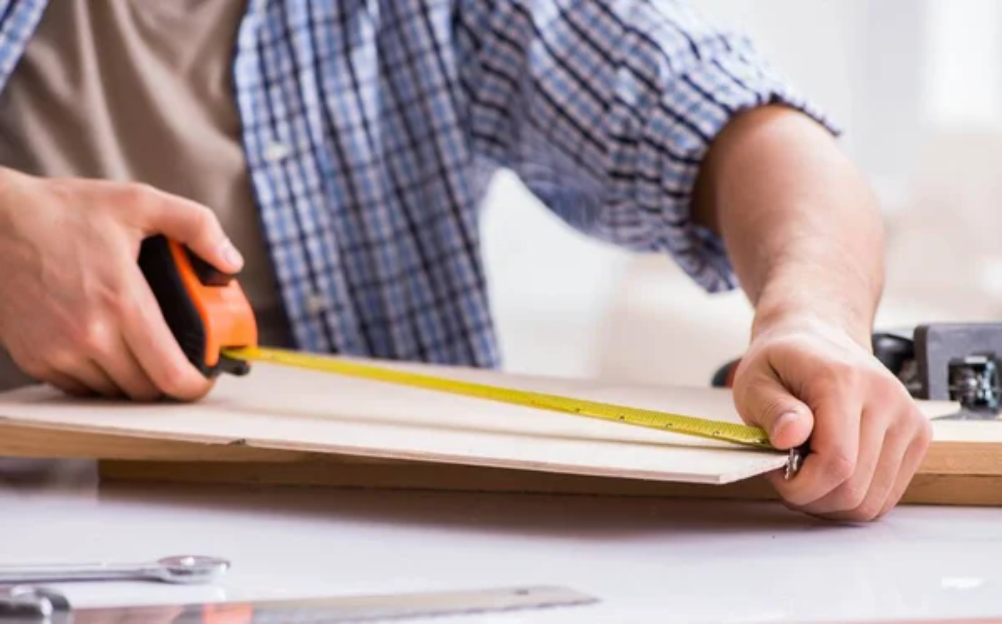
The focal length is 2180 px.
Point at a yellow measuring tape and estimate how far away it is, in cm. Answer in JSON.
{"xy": [518, 397], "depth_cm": 124.6}
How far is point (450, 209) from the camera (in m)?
1.775
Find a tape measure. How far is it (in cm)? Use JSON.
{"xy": [234, 347], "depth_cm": 133.3}
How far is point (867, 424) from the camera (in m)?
1.118
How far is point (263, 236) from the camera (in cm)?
169.6
